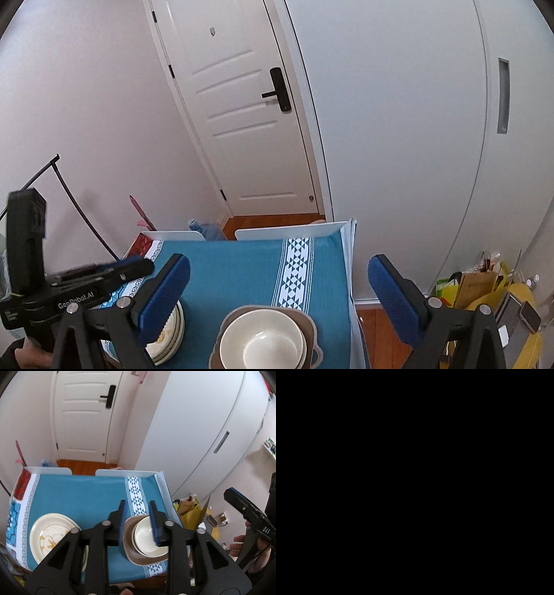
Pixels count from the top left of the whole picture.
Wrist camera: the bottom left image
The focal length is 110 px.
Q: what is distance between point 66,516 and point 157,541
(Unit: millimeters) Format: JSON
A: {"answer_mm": 333}
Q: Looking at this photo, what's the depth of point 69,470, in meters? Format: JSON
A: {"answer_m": 0.370}
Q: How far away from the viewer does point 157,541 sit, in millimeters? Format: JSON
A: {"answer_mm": 66}
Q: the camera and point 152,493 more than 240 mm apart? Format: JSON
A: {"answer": true}
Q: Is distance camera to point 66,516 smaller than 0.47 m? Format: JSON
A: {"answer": true}
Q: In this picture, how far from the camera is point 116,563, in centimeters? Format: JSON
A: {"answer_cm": 22.8}
